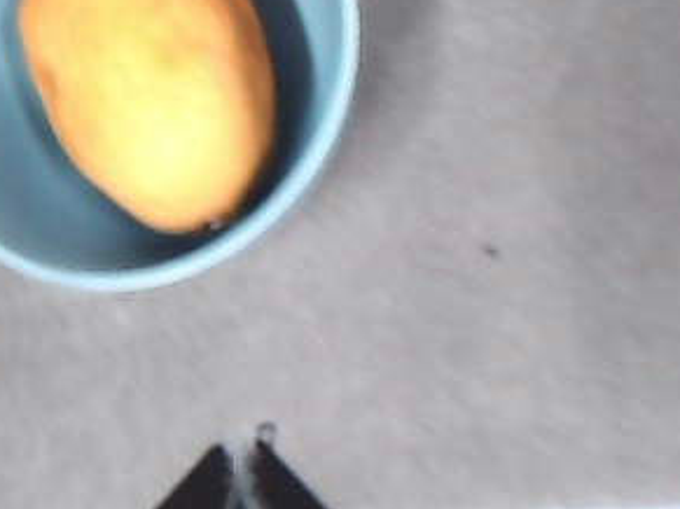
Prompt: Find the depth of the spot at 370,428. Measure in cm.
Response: 29.0 centimetres

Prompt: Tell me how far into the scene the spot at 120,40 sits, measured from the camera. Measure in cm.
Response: 24.9 centimetres

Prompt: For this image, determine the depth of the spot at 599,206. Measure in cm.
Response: 28.8 centimetres

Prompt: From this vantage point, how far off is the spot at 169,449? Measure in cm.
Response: 29.8 centimetres

